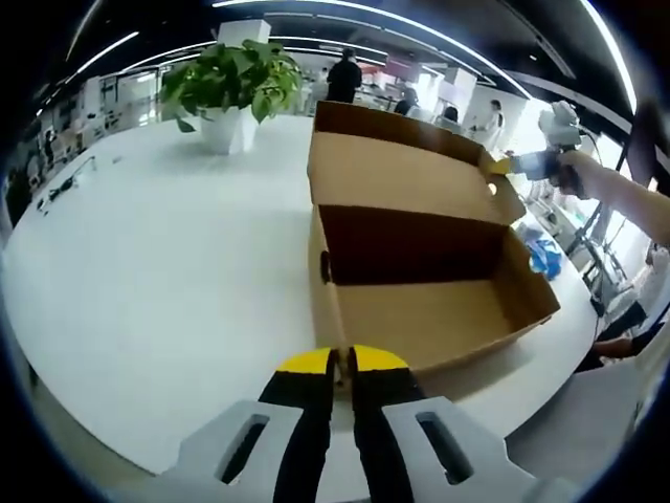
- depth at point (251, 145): 0.53 metres
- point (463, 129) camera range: 2.44 metres
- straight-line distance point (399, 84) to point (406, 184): 3.38 metres
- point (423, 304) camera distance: 0.24 metres
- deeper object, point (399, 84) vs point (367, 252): point (399, 84)
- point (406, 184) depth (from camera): 0.24 metres
